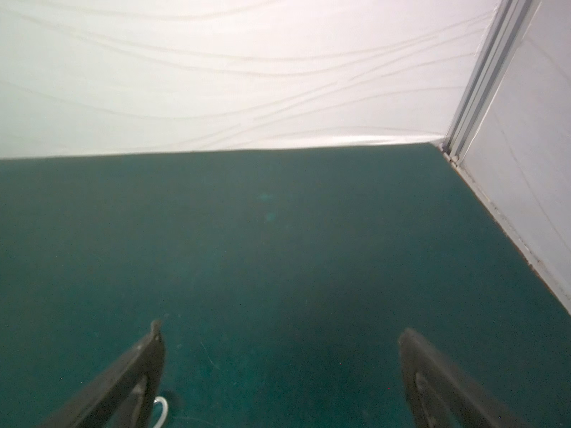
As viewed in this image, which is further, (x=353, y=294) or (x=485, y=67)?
(x=485, y=67)

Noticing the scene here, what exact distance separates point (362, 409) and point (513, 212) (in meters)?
0.343

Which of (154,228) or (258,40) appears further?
(258,40)

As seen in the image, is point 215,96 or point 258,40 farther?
point 215,96

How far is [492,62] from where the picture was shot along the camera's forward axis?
0.367 m

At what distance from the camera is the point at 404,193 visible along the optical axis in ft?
1.195

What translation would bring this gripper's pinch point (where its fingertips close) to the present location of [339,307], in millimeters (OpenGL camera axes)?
(58, -43, -157)

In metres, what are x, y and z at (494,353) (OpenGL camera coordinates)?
(0.184, -0.116, -0.218)

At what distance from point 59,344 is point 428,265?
1.302 feet

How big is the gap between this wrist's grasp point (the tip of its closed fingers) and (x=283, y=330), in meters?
0.156

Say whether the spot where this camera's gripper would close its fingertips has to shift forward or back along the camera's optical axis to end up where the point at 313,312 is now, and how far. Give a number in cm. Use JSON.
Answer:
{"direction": "forward", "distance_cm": 15.4}

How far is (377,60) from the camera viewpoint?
38.4cm

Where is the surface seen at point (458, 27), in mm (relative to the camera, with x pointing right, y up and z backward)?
(258, 263, -355)

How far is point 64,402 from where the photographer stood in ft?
0.687

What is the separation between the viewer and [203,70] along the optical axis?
1.281 ft

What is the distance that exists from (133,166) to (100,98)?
121mm

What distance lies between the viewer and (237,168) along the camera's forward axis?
1.407ft

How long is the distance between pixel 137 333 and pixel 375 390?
0.749 feet

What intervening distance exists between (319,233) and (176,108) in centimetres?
33.9

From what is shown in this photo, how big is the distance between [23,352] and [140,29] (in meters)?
0.406

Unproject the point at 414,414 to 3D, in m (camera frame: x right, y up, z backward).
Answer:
(0.042, -0.062, -0.082)

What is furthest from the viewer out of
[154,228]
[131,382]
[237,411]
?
[154,228]

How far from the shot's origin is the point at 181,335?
24.1 centimetres

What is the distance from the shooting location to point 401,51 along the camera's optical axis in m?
0.376

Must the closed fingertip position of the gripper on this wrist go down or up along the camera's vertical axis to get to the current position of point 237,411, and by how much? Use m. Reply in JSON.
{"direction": "down", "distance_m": 0.103}

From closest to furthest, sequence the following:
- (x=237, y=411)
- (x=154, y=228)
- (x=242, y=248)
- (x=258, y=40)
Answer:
(x=237, y=411)
(x=242, y=248)
(x=154, y=228)
(x=258, y=40)

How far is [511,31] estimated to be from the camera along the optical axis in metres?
0.336
